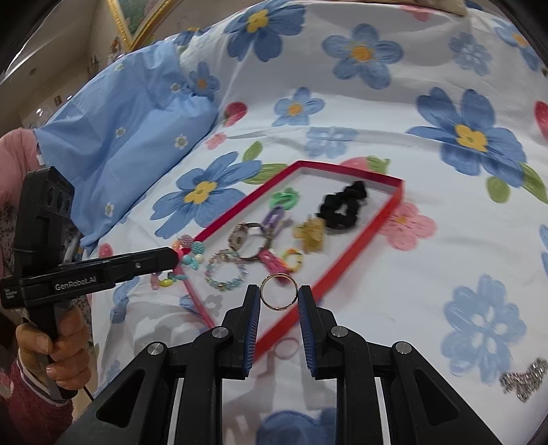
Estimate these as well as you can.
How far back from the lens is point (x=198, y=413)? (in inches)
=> about 1.5 inches
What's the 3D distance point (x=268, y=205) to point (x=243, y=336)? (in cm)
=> about 29.1 centimeters
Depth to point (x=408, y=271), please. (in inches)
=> about 7.3 inches
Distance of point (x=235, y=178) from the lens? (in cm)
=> about 44.8 centimeters
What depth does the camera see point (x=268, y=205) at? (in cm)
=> about 35.9 centimeters
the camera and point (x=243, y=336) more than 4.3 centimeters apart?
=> yes
